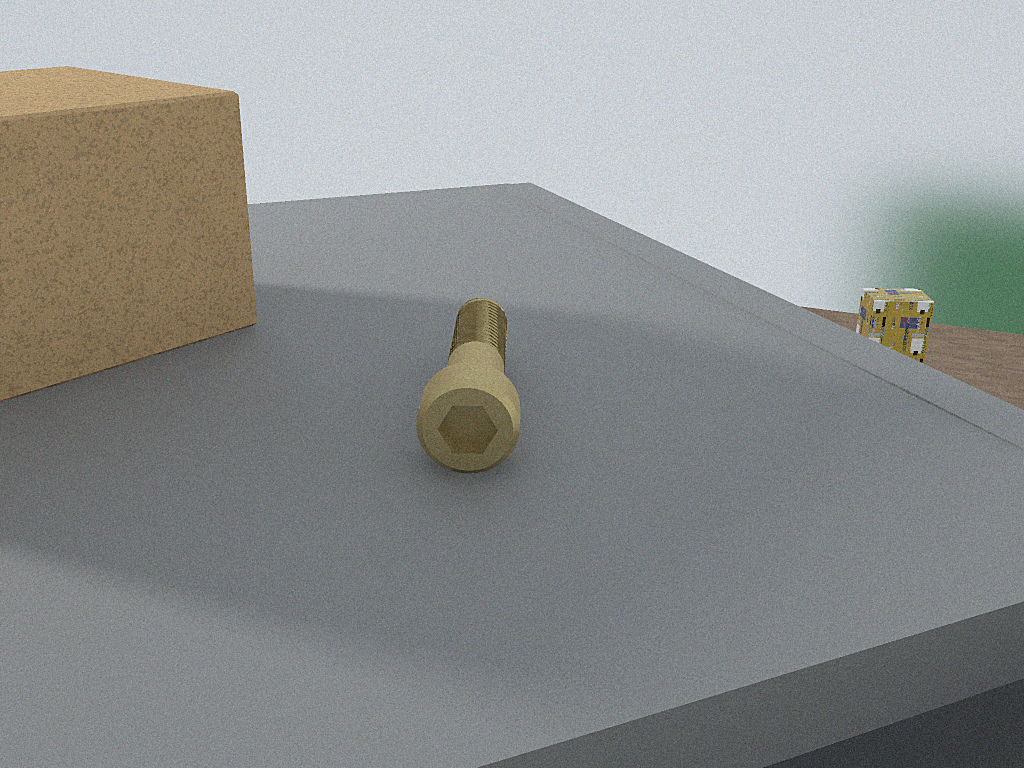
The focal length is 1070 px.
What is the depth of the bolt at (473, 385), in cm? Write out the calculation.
True span ≈ 1.6 cm
Edge pixels: (426, 385), (513, 385)
Span in pixels = 513 − 426 = 87 px
Distance = focal length × true span ÷ span in pixels = 1070 × 1.6 ÷ 87 = 19.7 cm
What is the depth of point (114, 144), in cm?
22.7
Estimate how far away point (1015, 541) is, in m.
0.176
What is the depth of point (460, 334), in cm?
22.4
